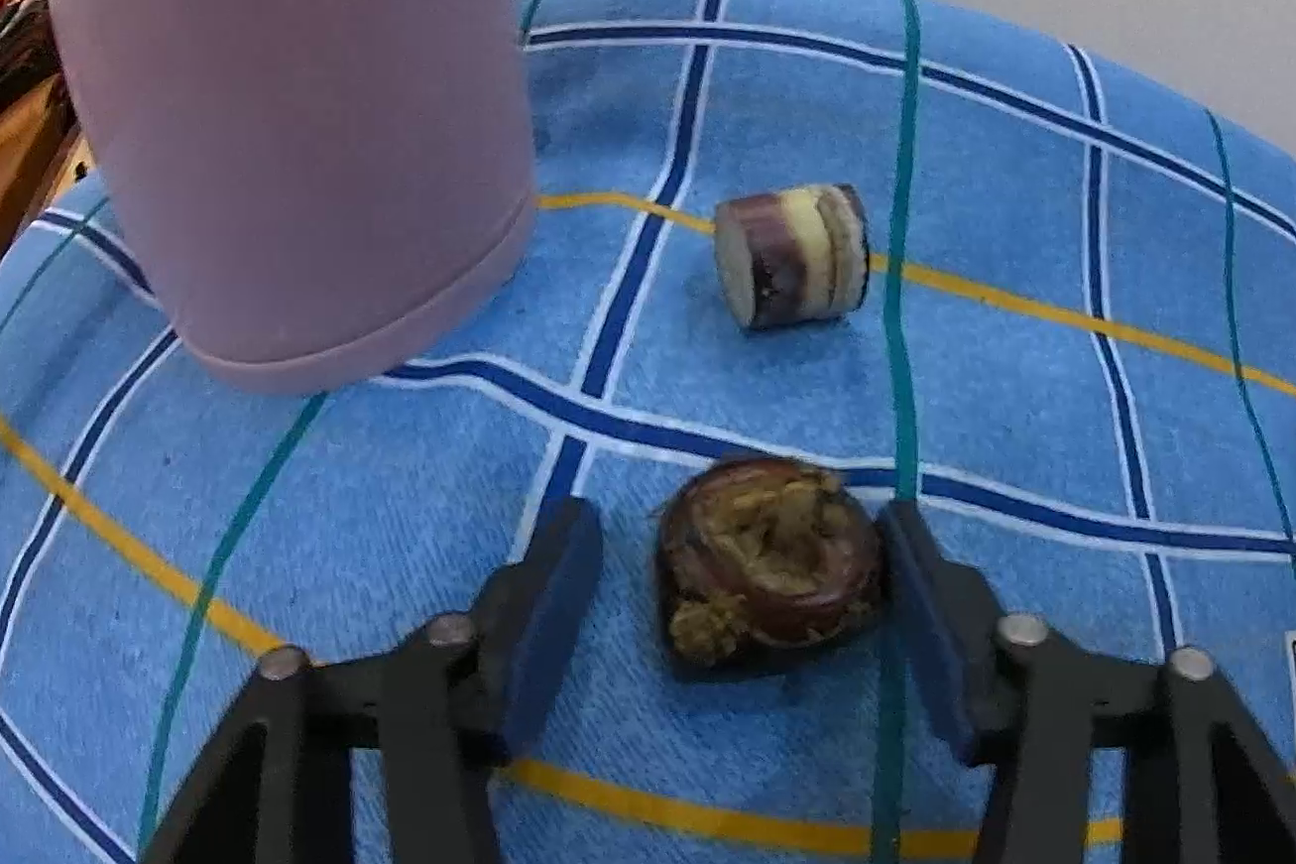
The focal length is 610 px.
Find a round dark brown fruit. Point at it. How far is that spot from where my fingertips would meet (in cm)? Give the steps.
Where the fingertips would meet: pixel (735, 517), depth ≈ 13.1 cm
Round dark brown fruit: pixel (766, 551), depth ≈ 10.2 cm
Forward = object depth − fingertip depth = 10.2 − 13.1 = -2.9 cm
Right of the fingertips ≈ 0.5 cm
Down from the fingertips ≈ -0.2 cm
Distance = √(forward² + right² + down²) = √((-2.9)² + 0.5² + (-0.2)²) = 2.9 cm
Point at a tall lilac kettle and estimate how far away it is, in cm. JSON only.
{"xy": [260, 85], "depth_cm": 8.2}
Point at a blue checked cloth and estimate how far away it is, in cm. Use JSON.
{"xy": [673, 824], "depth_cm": 8.4}
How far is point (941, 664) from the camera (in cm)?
7.6
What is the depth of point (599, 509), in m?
0.124
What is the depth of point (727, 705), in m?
0.101
